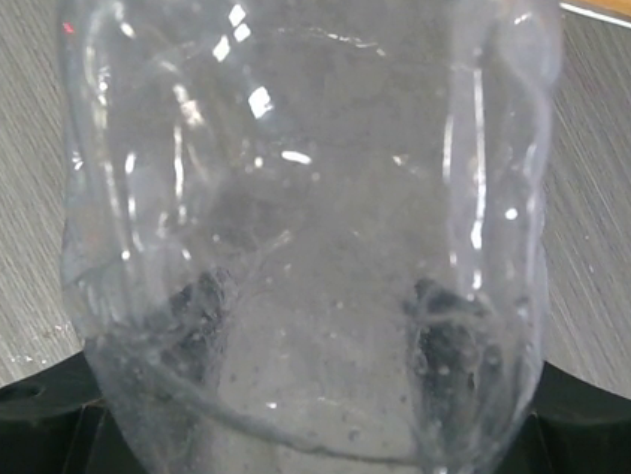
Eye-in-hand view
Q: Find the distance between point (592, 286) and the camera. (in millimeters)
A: 393
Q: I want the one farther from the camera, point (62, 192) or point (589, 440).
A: point (62, 192)
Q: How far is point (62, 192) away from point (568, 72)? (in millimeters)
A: 333
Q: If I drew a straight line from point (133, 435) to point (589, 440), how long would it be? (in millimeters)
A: 57
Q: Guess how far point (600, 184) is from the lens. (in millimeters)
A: 396
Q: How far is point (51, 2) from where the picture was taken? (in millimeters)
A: 325
